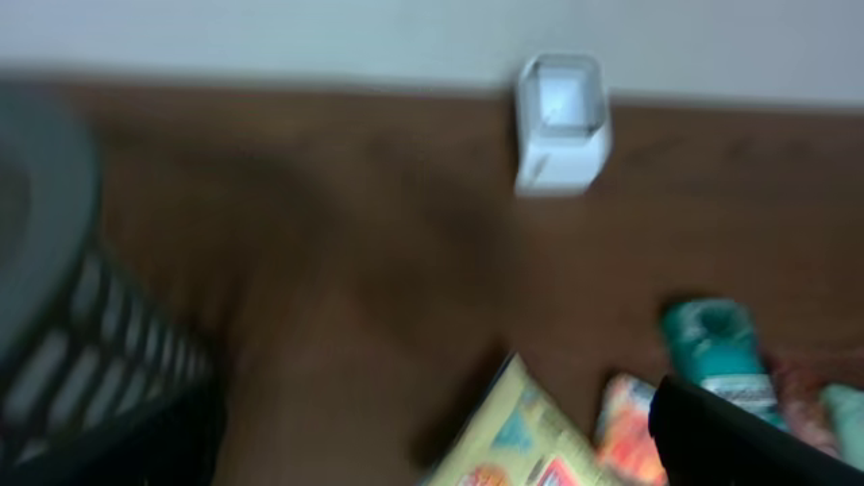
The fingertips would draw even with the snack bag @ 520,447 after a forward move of 15 centimetres.
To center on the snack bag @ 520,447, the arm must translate right.
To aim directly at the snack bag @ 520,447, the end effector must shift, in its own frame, down.
